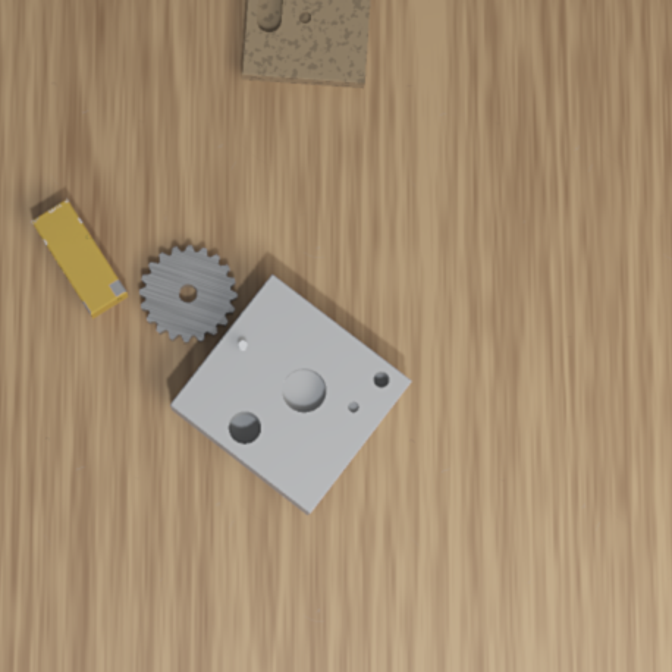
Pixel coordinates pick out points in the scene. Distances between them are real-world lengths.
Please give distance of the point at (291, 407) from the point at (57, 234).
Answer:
159 millimetres
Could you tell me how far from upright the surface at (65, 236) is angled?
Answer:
90 deg
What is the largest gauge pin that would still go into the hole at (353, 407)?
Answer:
6 millimetres
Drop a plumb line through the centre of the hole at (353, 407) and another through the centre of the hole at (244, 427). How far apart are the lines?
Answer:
59 millimetres
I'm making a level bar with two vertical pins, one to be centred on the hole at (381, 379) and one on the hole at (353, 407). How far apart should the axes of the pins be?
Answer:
21 millimetres
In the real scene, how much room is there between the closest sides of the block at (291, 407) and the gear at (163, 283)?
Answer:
5 millimetres
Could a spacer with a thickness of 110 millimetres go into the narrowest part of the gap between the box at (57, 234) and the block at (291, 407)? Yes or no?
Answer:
No
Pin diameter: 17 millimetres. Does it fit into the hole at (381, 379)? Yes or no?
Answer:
No
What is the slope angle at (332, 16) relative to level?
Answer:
0 deg
